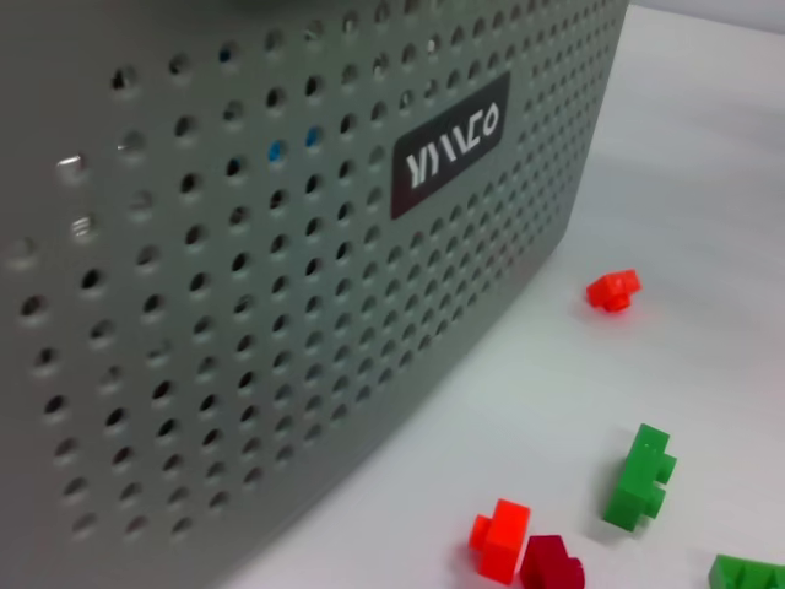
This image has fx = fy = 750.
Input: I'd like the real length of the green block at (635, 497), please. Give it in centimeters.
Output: 3.4cm.
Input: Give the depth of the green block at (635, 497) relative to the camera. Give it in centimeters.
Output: 21.9cm.
